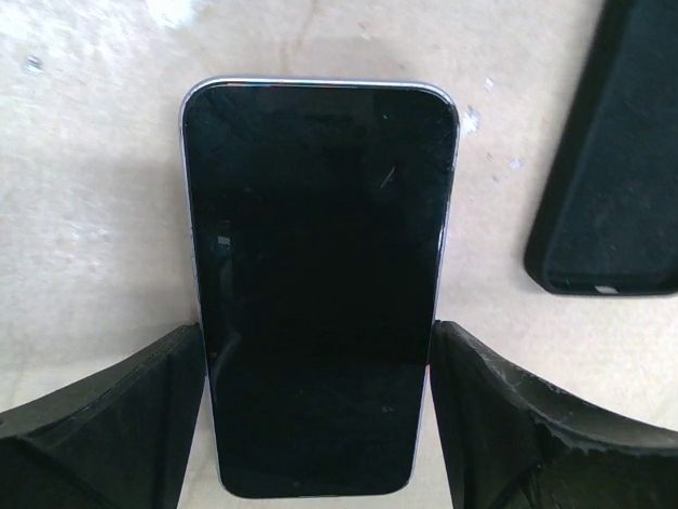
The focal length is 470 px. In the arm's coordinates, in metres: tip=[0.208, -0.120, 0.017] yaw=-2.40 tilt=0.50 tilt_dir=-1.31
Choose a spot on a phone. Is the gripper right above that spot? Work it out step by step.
Phone: at (317, 260)
Where the gripper would land: (320, 332)
Error right in the image ≈ -0.001 m
Error up in the image ≈ 0.028 m
Image right, in the arm's axes = (cos(yaw), sin(yaw)) = (cos(-2.40), sin(-2.40)) = (-0.737, -0.675)
Image up, in the arm's axes = (-sin(yaw), cos(yaw)) = (0.675, -0.737)
Move = error right * image right + error up * image up = -0.001 * (-0.737, -0.675) + 0.028 * (0.675, -0.737) = (0.020, -0.020) m
Target = tip + move = (0.208, -0.120) + (0.020, -0.020) = (0.228, -0.140) m
Length of the move = sqrt(0.020^2 + (-0.020)^2) = 0.028 m
Lined up (within 0.02 m)? 0.028 >= 0.02, so no
